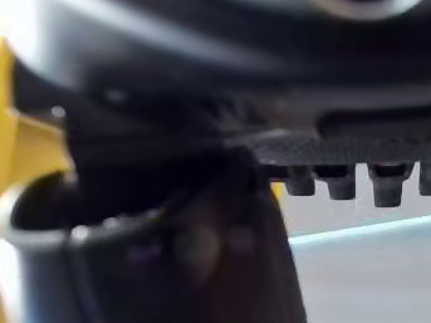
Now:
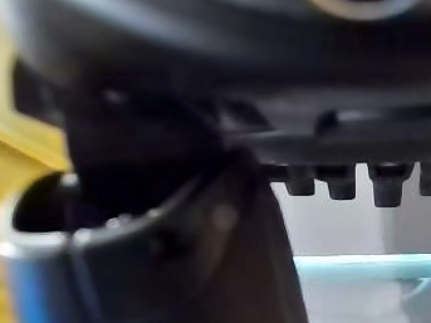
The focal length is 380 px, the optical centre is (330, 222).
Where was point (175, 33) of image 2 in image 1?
moved
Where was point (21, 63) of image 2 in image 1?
on the gripper
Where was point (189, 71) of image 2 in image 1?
on the gripper
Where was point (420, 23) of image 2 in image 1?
on the gripper
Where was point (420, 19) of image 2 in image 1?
on the gripper
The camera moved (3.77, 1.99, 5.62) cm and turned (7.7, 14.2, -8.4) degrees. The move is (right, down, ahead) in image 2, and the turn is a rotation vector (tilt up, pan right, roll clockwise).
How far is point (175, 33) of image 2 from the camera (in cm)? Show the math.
Match in image 1: it moved, so can't triangulate
Estimated depth ≈ 5.2 cm
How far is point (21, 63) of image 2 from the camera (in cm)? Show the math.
Match in image 1: it moves with the camera, so can't triangulate
Estimated depth ≈ 5.8 cm
